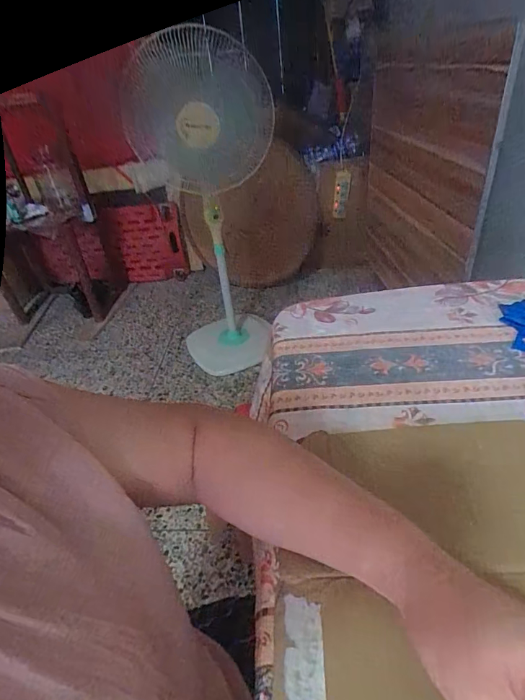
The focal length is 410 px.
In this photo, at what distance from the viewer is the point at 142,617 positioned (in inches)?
10.16

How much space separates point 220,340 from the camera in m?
1.89

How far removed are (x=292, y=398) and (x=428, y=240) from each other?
3.533 ft

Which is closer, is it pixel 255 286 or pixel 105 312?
pixel 105 312

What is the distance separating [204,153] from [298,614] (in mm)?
1303

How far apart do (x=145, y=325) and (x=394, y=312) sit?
1.81 m

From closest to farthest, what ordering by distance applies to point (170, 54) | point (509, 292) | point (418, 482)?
point (418, 482) → point (509, 292) → point (170, 54)

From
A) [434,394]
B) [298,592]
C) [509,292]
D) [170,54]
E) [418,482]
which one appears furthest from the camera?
[170,54]

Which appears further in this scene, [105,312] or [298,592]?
[105,312]

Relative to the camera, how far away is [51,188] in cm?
210.4

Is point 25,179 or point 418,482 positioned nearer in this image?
point 418,482

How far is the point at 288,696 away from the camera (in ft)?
0.79

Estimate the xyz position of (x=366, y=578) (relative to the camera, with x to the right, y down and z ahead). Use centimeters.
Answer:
(6.3, 13.7, 24.7)

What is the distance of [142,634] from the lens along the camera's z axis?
0.824ft

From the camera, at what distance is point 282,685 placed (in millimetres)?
245

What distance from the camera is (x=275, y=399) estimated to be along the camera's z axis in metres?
0.45

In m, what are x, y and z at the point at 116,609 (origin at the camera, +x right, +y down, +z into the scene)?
(-0.085, 0.151, 0.240)

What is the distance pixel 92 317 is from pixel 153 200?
80.8cm

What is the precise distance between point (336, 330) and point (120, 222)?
238.6 cm

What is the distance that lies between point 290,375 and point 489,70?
34.64 inches

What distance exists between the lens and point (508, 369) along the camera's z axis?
1.436 ft

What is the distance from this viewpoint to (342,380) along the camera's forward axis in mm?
456

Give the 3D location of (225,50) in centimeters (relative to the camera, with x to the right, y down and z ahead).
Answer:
(-10.0, -80.9, 110.9)
